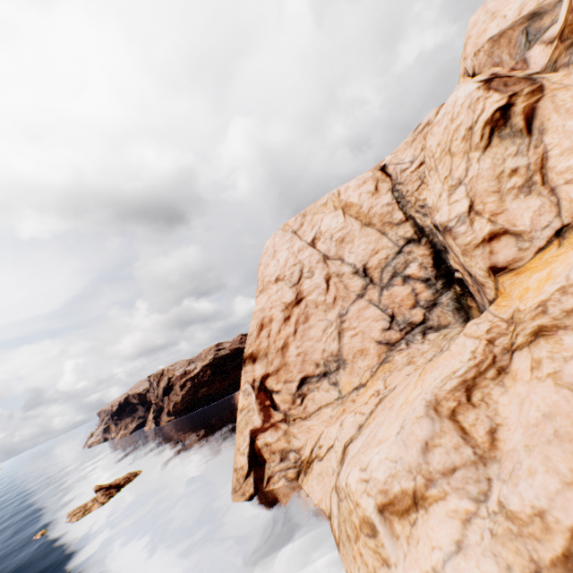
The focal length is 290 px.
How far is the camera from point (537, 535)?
7.88 meters

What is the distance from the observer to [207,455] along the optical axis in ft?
136

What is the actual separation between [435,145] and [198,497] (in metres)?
39.8

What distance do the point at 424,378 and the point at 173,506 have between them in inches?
1199

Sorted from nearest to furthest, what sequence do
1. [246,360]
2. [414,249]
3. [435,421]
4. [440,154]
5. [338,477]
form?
[435,421]
[338,477]
[440,154]
[414,249]
[246,360]

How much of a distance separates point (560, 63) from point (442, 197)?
29.1ft

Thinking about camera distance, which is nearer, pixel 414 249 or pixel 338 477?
pixel 338 477

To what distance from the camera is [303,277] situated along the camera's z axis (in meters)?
39.6

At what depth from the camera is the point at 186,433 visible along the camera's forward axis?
60344 millimetres

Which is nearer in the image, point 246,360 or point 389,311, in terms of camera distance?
point 389,311

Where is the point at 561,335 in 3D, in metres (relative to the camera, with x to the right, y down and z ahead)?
(10.01, 1.77, 10.41)

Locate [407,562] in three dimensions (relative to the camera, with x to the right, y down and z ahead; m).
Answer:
(4.32, 9.84, 10.21)

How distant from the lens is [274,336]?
38.3 m

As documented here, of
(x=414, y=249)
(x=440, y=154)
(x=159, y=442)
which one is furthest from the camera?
(x=159, y=442)

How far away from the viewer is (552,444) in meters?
8.55

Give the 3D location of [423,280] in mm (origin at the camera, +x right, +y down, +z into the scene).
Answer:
(14053, -595, 29297)

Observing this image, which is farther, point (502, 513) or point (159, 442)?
point (159, 442)

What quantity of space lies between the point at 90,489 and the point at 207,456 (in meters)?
27.6

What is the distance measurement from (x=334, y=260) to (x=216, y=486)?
29.2 m

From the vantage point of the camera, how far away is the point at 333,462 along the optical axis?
68.9ft

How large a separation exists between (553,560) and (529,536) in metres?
0.58

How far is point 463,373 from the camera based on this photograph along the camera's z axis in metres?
13.9

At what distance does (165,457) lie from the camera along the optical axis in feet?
163
